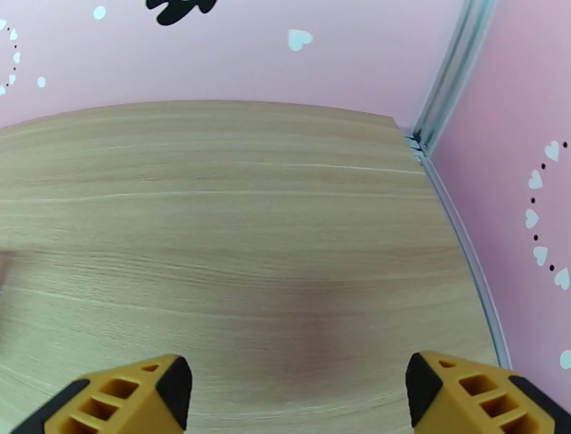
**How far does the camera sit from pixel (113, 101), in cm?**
38.2 centimetres

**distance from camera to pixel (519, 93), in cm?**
27.2 centimetres

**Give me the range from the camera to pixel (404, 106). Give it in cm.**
45.1 centimetres

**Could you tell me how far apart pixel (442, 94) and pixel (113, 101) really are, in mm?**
529 millimetres

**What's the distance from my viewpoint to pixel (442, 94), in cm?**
40.7 centimetres

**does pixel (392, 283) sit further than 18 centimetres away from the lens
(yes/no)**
yes

